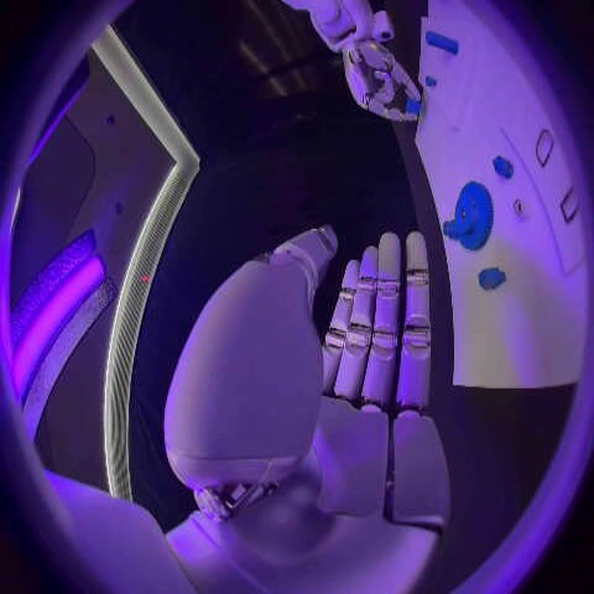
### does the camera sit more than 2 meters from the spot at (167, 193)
Nope

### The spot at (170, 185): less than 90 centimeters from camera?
Nope

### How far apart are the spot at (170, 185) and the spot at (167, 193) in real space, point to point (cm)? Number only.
8.9

